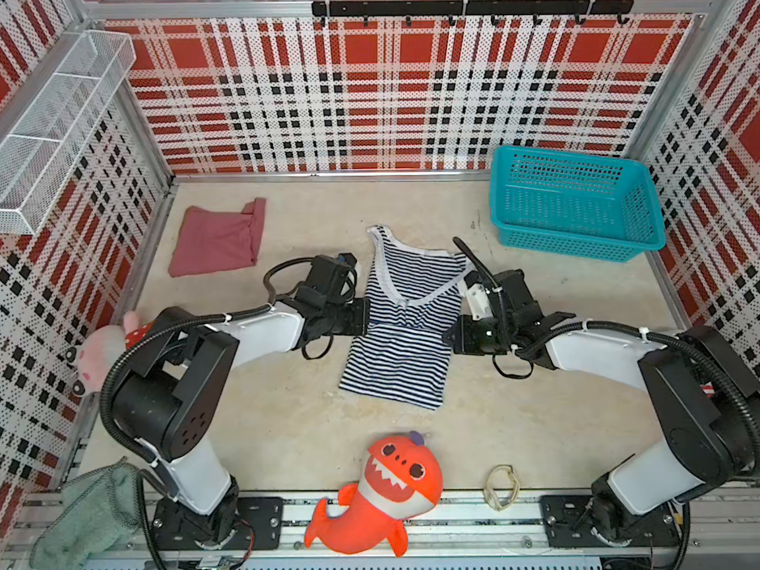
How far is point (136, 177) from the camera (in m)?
1.163
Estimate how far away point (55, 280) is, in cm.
86.3
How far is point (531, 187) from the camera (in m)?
1.207
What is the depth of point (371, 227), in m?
1.117
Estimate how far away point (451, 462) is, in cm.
81.1
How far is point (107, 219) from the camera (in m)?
1.030
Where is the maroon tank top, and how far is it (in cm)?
(206, 240), 109.0 cm
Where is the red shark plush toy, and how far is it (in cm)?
(407, 465), 72.2 cm
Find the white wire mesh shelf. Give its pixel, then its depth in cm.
(10, 194), 69.3 cm
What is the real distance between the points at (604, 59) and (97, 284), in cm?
116.0
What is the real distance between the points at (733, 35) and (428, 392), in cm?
86.6
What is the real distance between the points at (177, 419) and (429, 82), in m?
0.859
